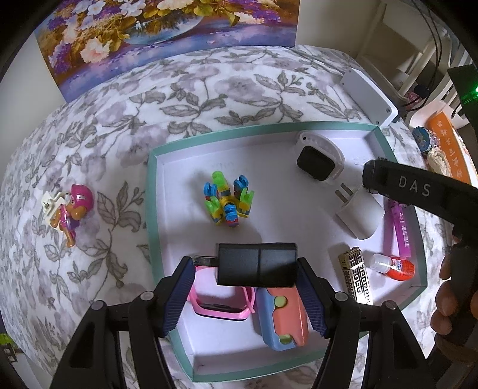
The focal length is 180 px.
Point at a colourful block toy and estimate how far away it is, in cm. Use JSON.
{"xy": [223, 206], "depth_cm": 14.0}
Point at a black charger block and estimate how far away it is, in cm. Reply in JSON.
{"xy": [263, 265], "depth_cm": 10.3}
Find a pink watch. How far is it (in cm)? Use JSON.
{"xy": [218, 311], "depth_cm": 13.3}
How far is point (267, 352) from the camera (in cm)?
14.0
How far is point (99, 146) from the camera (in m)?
0.20
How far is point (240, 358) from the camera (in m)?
0.14
